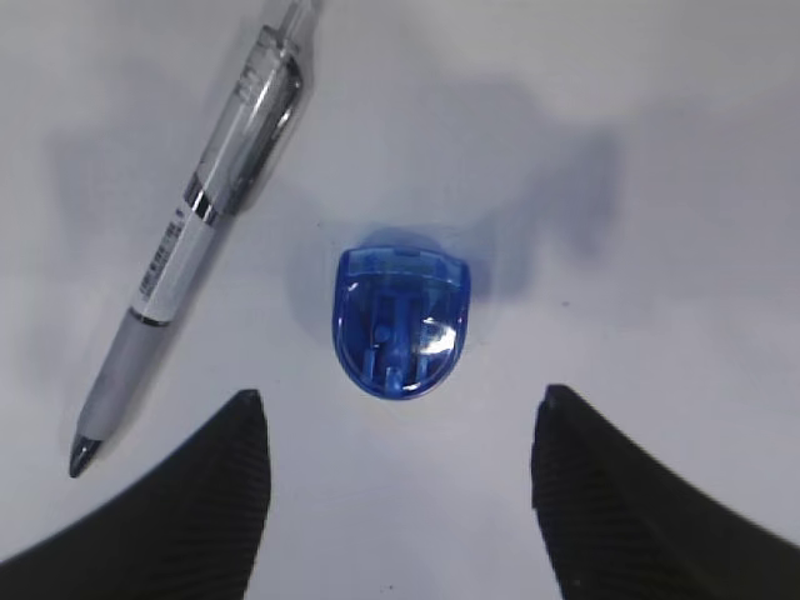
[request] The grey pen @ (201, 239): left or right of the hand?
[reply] left
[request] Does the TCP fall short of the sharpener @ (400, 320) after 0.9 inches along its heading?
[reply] yes
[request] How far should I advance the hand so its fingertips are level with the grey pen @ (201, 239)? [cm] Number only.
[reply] 5.8
